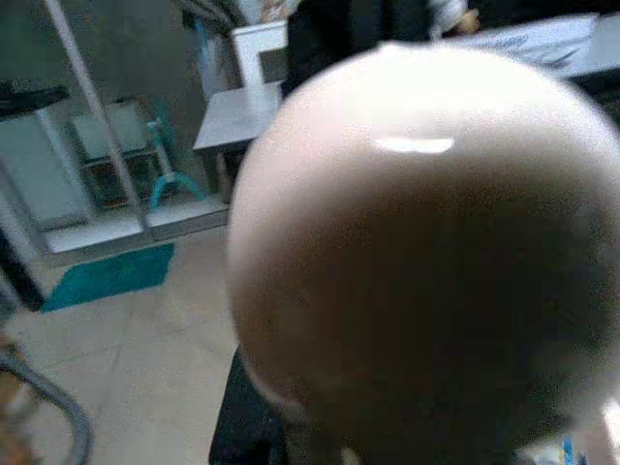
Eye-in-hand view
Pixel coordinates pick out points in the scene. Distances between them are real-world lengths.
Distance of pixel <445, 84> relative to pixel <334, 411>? 64 mm
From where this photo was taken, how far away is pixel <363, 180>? 65 mm
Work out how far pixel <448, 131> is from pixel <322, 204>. 24 mm
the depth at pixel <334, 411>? 75 mm
